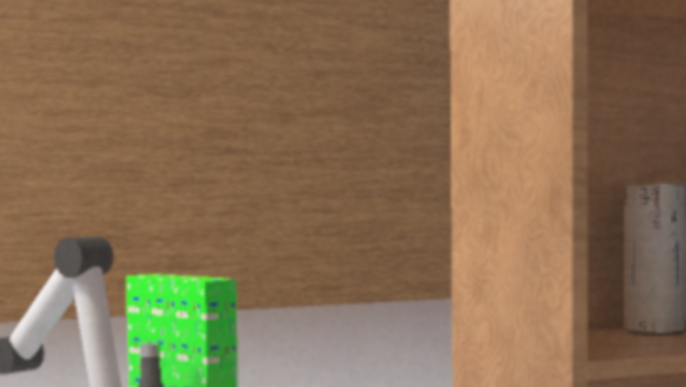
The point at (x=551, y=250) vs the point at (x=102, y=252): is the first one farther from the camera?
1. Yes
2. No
2.
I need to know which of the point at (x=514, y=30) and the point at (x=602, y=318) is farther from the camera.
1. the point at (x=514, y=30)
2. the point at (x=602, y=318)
2.
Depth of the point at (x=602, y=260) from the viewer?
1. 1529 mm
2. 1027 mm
2.
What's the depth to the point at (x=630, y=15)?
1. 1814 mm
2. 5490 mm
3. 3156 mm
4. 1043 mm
4.
